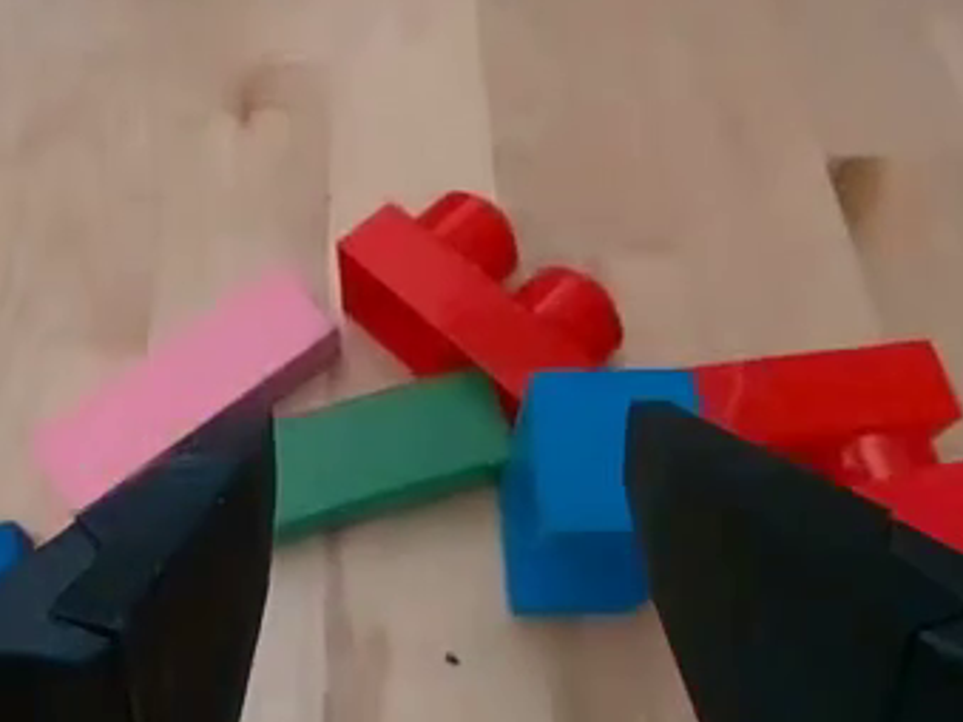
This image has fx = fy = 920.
<question>Along the approach vector, what's the offset from the TCP to the green bar at [404, 444]? Use m. Leave out the unit.</question>
<answer>0.085</answer>
<question>how far left-right is the pink bar at [259, 345] relative to the hand
Use m.</question>
<answer>0.034 to the left</answer>
<question>how far do the fingers have to go forward to get to the pink bar at [259, 345]
Use m. Leave out the unit.</question>
<answer>0.109</answer>
